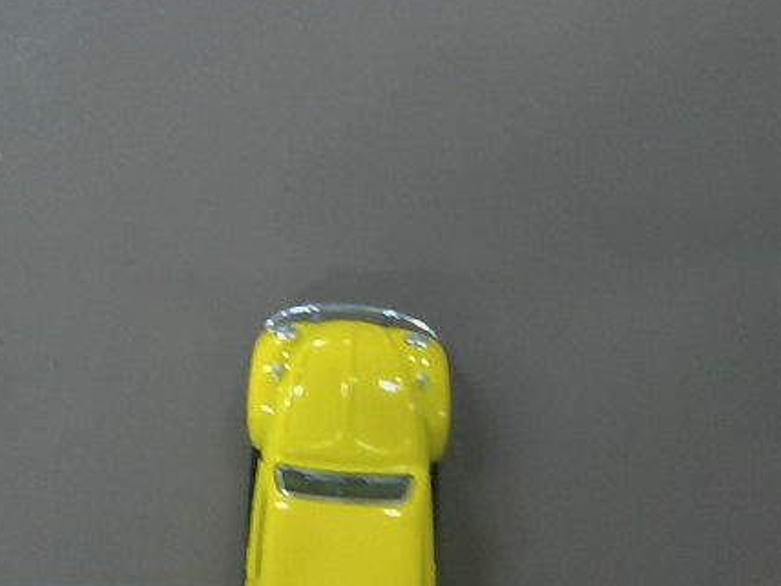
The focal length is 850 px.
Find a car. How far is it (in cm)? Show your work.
Pixel: (351, 378)
Edges: (251, 503), (433, 511)
Size in pixels = √((433 − 251)² + (511 − 503)²) = 182 px
Real size ≈ 4.1 cm
Distance from the camera = focal length × real size ÷ size in pixels = 850 × 4.1 ÷ 182 = 19.1 cm
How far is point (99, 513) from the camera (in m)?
0.22
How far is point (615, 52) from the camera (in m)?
0.24
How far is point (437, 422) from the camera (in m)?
0.20
